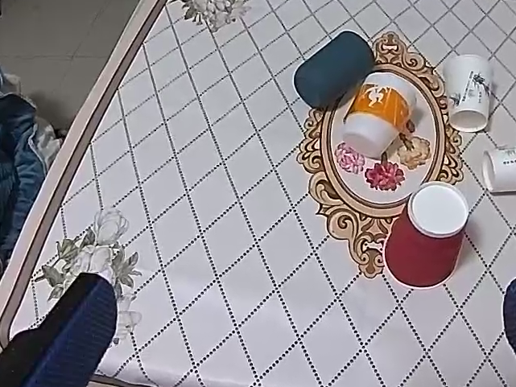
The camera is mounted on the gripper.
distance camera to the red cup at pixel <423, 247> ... 45.4 cm
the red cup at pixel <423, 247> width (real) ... 6.9 cm
